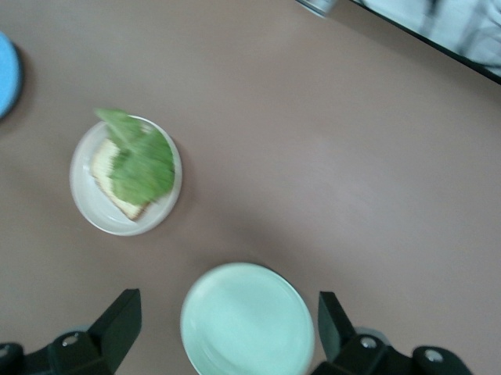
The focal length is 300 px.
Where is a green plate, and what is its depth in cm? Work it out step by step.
Pixel: (247, 326)
Opposite edges: (181, 319), (311, 319)
Size in the image = 311 - 181 = 130 px
Real size ≈ 19.8 cm
Depth = focal length * real size / size in the image = 300 * 19.8 / 130 = 45.7 cm
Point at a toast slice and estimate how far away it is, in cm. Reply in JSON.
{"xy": [102, 164], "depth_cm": 52.8}
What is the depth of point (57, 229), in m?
0.55
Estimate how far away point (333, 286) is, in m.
0.45
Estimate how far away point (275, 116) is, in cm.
48.3
